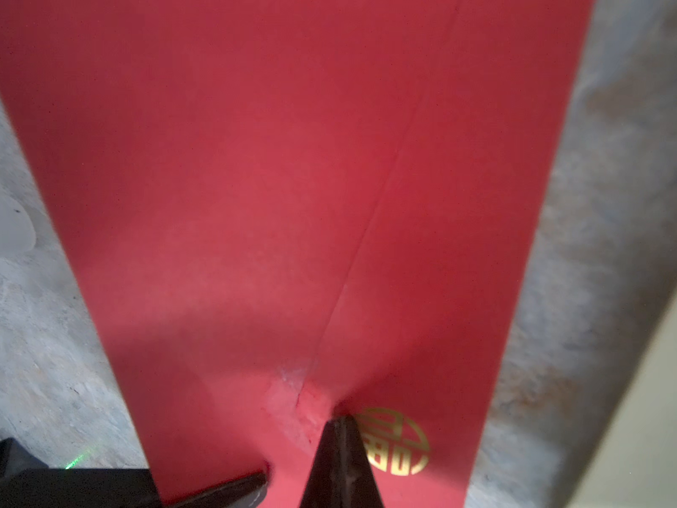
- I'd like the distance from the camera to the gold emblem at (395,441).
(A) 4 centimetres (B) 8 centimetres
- B
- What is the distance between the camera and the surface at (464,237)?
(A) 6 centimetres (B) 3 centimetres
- A
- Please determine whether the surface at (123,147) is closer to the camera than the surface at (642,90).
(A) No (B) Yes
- A
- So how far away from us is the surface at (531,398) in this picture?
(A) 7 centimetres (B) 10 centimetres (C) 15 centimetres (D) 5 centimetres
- A
